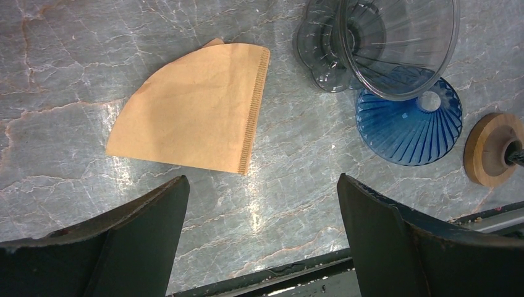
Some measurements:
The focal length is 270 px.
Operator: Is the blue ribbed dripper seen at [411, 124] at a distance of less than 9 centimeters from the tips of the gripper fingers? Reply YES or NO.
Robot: NO
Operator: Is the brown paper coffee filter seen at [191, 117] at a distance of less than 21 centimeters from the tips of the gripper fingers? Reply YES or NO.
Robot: YES
